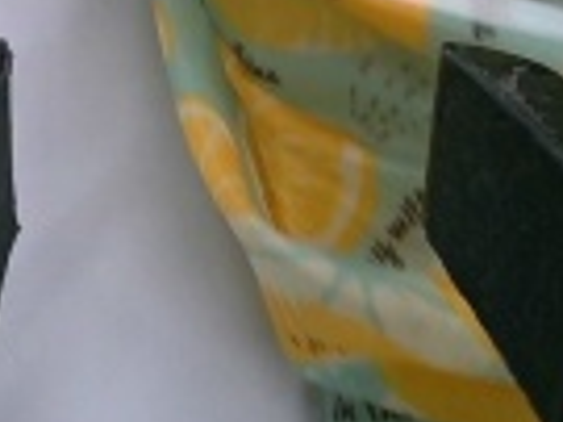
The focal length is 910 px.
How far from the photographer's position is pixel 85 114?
164 millimetres

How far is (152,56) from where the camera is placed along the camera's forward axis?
0.569 ft

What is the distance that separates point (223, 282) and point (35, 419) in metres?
0.040

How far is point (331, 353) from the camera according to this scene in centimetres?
15.3

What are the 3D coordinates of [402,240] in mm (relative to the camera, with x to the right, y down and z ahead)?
(19, 4, 159)

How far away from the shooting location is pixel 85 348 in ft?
0.498

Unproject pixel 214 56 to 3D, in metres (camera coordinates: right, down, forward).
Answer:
(-0.012, -0.028, 0.163)

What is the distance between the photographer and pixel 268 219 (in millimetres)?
160

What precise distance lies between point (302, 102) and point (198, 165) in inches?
0.84

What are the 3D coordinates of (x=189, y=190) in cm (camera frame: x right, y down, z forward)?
(-1.7, -0.4, 16.7)

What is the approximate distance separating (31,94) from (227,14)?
39 mm

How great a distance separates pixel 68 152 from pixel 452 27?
0.072 m

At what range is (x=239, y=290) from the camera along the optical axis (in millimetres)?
165

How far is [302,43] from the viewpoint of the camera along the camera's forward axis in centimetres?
15.3

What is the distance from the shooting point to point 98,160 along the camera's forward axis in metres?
0.163

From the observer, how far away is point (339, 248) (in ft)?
0.525

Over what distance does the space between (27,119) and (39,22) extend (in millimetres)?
20
